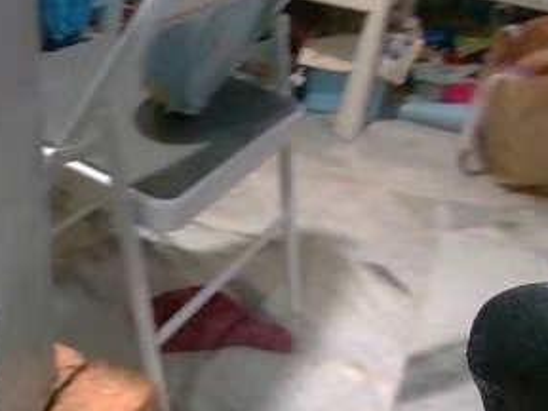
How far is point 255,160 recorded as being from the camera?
1.029 metres

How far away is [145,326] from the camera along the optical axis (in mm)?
923

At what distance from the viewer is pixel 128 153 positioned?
92.3 cm

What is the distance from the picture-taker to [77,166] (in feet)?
2.837

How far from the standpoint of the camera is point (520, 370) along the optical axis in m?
0.093

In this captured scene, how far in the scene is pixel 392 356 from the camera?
1279 millimetres

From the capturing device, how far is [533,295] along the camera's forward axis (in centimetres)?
9.9

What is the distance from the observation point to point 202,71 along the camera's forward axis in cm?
97.6

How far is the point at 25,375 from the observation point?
2.479 feet
